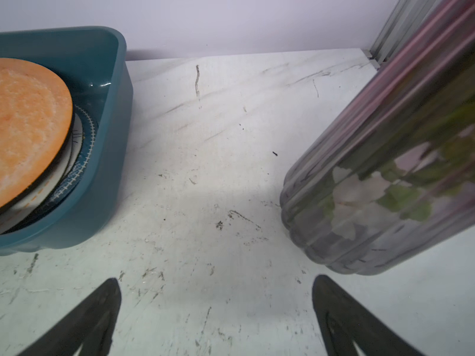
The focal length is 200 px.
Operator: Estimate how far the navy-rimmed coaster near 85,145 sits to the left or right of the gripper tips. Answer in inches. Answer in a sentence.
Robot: The side-to-side move that centers the gripper on the navy-rimmed coaster near 85,145 is 6.0 in to the left.
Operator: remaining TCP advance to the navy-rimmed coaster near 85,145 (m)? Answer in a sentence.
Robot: The approach-axis offset between the TCP and the navy-rimmed coaster near 85,145 is 0.161 m.
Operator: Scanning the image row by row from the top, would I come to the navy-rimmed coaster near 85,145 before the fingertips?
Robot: Yes.
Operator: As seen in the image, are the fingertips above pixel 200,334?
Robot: Yes.
